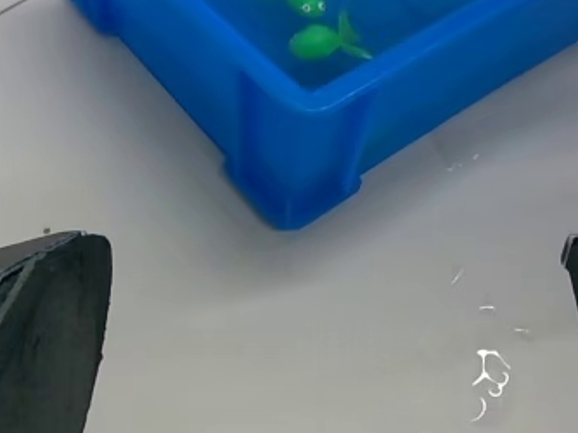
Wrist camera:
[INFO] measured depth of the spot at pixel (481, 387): 20 cm
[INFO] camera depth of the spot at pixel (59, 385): 7 cm
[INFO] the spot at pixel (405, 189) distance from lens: 26 cm
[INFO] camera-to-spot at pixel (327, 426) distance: 19 cm
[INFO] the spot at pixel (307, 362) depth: 20 cm
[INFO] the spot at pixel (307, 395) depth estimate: 20 cm
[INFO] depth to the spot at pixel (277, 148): 21 cm
